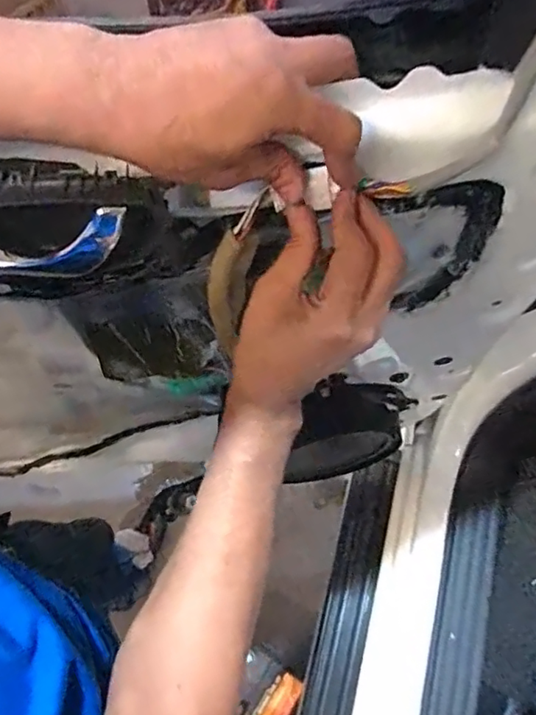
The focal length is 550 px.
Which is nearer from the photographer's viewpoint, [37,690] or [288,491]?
[37,690]

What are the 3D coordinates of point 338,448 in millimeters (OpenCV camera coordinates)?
(91, 120, 715)

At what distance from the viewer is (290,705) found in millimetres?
996

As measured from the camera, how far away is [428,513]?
2.929 feet

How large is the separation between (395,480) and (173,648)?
0.750 metres

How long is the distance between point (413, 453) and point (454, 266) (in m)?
0.603

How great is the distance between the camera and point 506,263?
17.76 inches

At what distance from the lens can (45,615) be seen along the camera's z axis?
0.357 meters

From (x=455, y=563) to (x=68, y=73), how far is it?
32.73 inches

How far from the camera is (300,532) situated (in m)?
1.352

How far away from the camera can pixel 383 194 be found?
0.333 metres

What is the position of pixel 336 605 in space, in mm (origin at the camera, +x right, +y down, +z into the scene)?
(124, 450, 965)

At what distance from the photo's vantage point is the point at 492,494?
0.866m

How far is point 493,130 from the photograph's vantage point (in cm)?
32.3

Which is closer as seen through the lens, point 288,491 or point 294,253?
point 294,253

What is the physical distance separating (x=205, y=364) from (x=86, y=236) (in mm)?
215

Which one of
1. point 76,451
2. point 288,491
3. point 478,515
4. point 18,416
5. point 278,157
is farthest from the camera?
point 288,491

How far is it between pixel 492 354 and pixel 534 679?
45.7 centimetres

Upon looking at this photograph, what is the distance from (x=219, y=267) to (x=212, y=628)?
0.747 feet

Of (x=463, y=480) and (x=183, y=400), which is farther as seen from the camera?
(x=463, y=480)

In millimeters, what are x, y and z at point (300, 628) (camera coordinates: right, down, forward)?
(74, 626, 1223)

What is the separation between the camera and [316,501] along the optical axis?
1.370 meters

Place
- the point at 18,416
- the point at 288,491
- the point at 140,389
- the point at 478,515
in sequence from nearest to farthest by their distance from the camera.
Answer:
the point at 140,389, the point at 18,416, the point at 478,515, the point at 288,491
